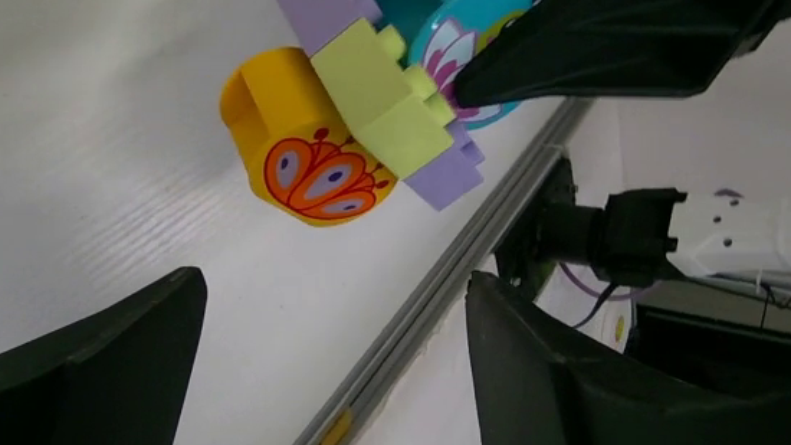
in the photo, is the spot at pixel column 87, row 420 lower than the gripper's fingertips yes
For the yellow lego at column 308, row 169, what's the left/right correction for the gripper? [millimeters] 6 mm left
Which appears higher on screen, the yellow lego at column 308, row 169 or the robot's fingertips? the yellow lego at column 308, row 169
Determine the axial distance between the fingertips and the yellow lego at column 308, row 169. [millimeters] 37 mm
